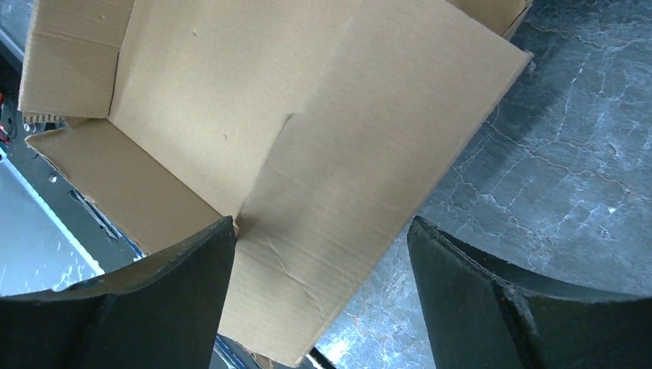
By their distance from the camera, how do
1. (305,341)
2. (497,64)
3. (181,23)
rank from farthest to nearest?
(181,23) → (305,341) → (497,64)

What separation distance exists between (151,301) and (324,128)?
0.079m

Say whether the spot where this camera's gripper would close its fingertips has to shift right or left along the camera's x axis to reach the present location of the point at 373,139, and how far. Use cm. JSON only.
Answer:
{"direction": "right", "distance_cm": 1.9}

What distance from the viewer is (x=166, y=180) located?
265mm

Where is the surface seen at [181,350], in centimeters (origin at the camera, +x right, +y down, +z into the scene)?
(-4.0, 4.7, 9.3)

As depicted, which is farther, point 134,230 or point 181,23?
point 181,23

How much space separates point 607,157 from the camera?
15.8 centimetres

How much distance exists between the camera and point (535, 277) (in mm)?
81

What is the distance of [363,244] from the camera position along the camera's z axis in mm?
130

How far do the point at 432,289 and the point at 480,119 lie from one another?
0.060m

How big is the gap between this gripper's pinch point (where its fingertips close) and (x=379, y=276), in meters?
0.086

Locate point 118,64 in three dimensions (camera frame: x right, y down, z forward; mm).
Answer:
(-173, -101, 276)

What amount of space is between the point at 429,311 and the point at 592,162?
116 millimetres

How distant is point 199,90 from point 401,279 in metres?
0.196

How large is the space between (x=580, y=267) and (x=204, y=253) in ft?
0.601

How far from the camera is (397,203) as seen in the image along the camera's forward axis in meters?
0.122

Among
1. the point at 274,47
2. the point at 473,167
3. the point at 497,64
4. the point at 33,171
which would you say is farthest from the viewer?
the point at 33,171

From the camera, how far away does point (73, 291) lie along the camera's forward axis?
0.067 m

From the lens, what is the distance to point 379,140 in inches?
4.70

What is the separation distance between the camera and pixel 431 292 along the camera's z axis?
0.385 ft

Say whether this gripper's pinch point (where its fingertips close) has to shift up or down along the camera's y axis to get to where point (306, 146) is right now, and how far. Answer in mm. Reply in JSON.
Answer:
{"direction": "up", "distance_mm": 32}

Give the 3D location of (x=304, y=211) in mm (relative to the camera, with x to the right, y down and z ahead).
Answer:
(-8, 10, 135)

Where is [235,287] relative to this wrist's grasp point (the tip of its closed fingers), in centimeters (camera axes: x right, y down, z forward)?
(-4.0, 3.1, 0.4)

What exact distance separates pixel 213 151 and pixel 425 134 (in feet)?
0.593

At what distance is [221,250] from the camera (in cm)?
12.7

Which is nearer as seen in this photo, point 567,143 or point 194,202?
point 567,143

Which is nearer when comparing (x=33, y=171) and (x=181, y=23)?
(x=181, y=23)
